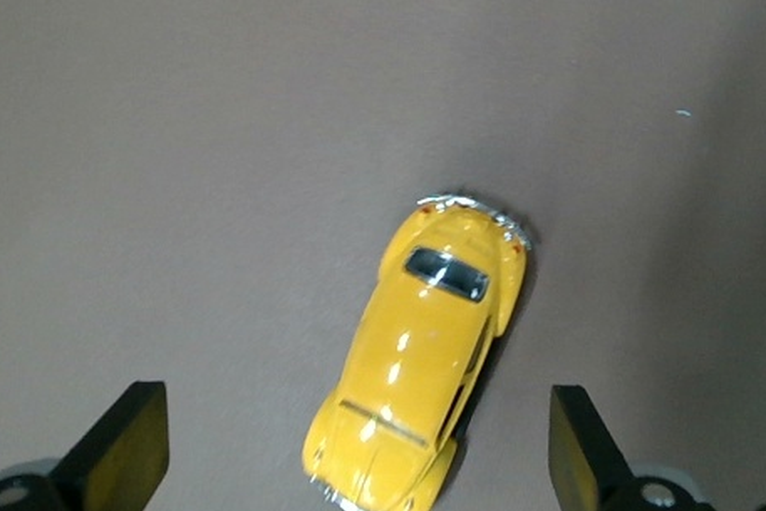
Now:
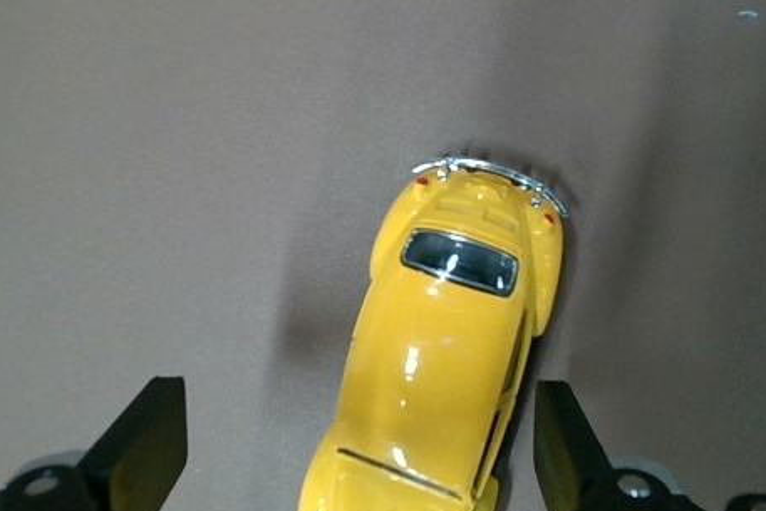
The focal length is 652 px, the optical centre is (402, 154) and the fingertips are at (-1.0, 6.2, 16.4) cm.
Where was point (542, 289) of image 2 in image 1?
[504, 301]
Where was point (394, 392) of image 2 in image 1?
[387, 365]
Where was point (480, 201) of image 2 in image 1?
[466, 231]
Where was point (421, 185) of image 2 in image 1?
[424, 213]
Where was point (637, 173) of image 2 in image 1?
[587, 223]
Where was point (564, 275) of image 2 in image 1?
[523, 293]
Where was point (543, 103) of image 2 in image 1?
[523, 161]
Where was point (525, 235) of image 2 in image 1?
[496, 260]
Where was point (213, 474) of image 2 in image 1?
[235, 419]
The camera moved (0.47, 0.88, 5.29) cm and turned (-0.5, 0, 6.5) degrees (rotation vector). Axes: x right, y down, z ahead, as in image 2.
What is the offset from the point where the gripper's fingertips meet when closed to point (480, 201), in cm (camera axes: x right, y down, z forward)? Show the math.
In image 1: (466, 231)
Lens distortion: small, but the point shifts too little to triangulate reliably
Depth ≈ 14.6 cm
Right of the camera = (x - centre x) · depth / focal length = (480 - 402) · 14.6 / 652 = 1.7 cm
Down from the camera = (y - centre y) · depth / focal length = (201 - 154) · 14.6 / 652 = 1.1 cm
Offset = (right, down, depth) - fingertips = (1.7, 1.1, 14.6) - (-1.0, 6.2, 16.4) = (2.7, -5.1, -1.8) cm
Between the fingers? no
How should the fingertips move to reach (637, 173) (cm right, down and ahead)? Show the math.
In image 1: (587, 223)
Lens distortion: small
Without the rotation = (587, 223) rotated by (0.5, 0, -6.5) degrees = (593, 196)
Shift in x = 593 - 637 = -44 px
Pixels from centre = 593 - 402 = 191 px
Depth = (focal length · move right - pixels from centre · move ahead) / shift = (652 · 0.47 - 191 · 5.29) / (-44) = (306.44 - 1010.39) / (-44) = -703.95 / (-44) = 16.0 cm
Right of the camera = (x - centre x) · depth / focal length = (637 - 402) · 16.0 / 652 = 5.8 cm
Down from the camera = (y - centre y) · depth / focal length = (173 - 154) · 16.0 / 652 = 0.5 cm
Offset = (right, down, depth) - fingertips = (5.8, 0.5, 16.0) - (-1.0, 6.2, 16.4) = (6.8, -5.7, -0.4) cm
Between the fingers? no
